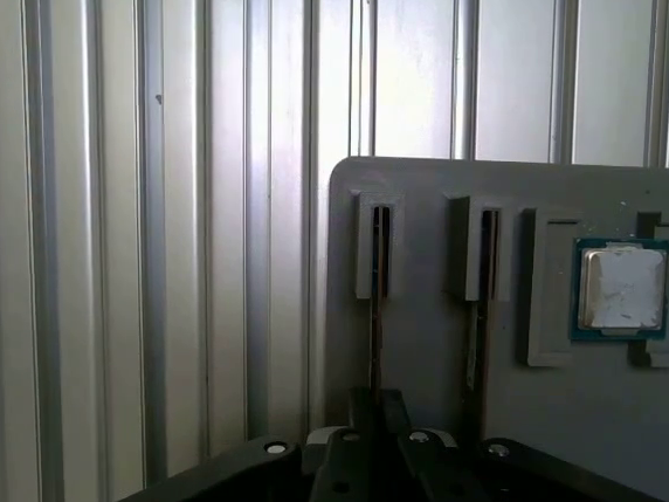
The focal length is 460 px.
Operator: Range to the spot at column 193, row 426? (in centimeters) Just the number.
Robot: 17.9
Operator: Straight-line distance, the spot at column 612, row 314 to the spot at column 193, row 426? (in centimeters) Just the number.
Robot: 16.2
Operator: What distance separates the spot at column 357, row 75 from the spot at column 590, row 68? (in centimeters) Just the number.
Robot: 9.0
Operator: distance camera the spot at column 125, row 83
(in centimeters) Just the number.
Robot: 17.2
